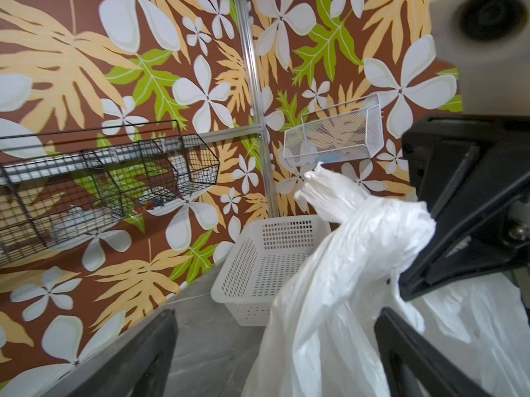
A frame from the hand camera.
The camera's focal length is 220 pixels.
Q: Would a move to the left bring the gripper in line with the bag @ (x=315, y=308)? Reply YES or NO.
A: NO
